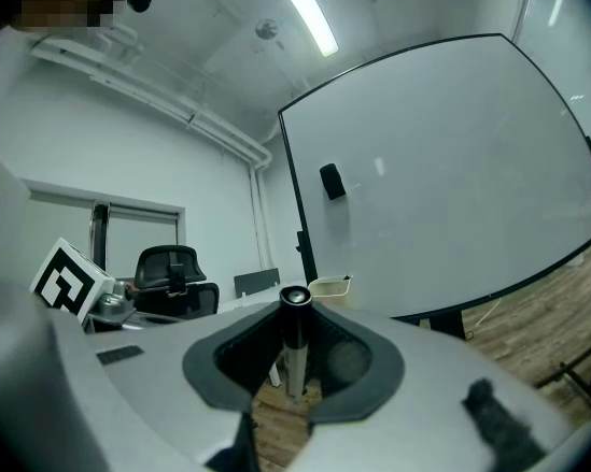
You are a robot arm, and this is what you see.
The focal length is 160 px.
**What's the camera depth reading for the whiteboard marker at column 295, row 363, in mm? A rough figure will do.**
107

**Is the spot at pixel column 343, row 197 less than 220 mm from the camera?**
No.

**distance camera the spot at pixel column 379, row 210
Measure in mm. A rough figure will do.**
419

